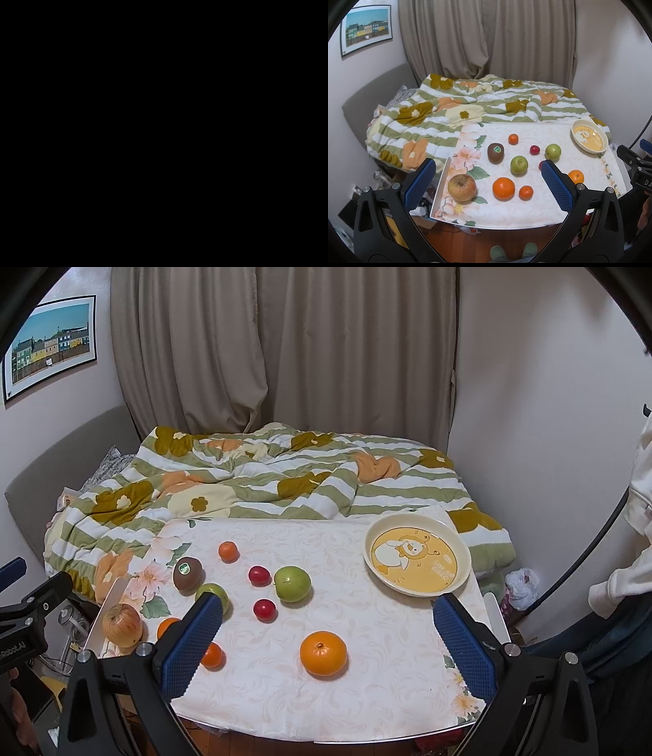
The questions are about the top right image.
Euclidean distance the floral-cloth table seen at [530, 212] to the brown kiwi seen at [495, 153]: 20 cm
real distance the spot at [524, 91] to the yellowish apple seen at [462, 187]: 109 cm
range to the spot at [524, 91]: 115 cm
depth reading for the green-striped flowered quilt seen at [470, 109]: 89 cm
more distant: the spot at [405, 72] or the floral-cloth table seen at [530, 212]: the spot at [405, 72]
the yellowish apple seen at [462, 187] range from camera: 26 cm
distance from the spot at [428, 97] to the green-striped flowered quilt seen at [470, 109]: 46 cm
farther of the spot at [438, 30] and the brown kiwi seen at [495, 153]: the spot at [438, 30]
